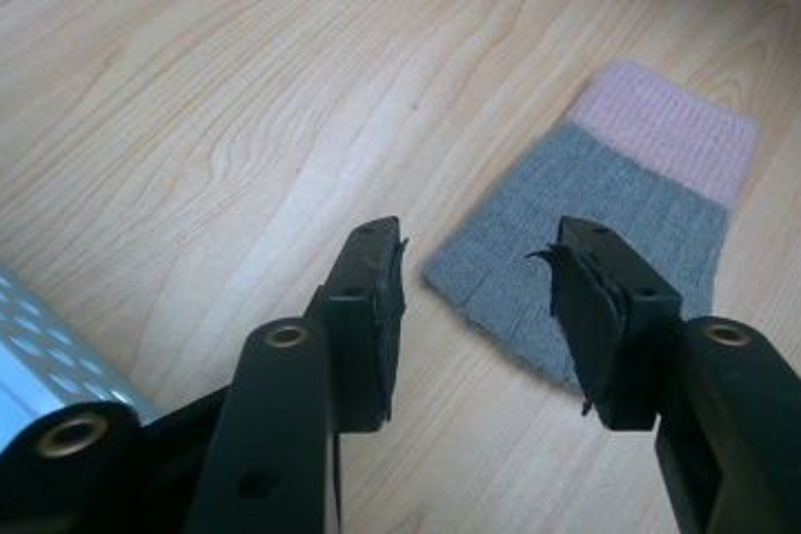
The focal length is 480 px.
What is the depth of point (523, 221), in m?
0.205
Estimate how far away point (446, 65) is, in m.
0.238
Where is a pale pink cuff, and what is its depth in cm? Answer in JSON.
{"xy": [688, 139], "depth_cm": 21.9}
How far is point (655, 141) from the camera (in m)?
0.218
